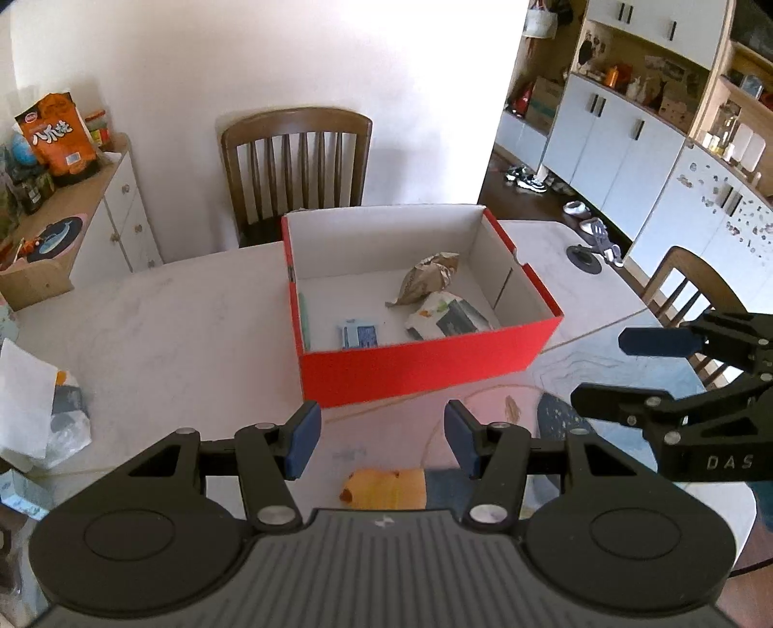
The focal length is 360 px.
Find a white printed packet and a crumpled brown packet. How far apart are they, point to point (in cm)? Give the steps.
White printed packet: at (450, 317), depth ≈ 43.7 cm
Crumpled brown packet: at (430, 278), depth ≈ 45.9 cm
Gap across the image ≈ 5.4 cm
Depth gap = 45.9 - 43.7 = 2.2 cm
Straight-line distance = sqrt(gap across the image^2 + depth gap^2) = sqrt(5.4^2 + 2.2^2) = 5.8 cm
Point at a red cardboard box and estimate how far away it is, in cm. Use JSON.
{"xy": [421, 372], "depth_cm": 37.7}
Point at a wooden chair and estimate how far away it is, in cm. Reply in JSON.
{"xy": [298, 121], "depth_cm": 95.5}
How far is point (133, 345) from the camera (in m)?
0.406
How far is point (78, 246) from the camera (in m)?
0.488
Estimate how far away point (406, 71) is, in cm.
93.6
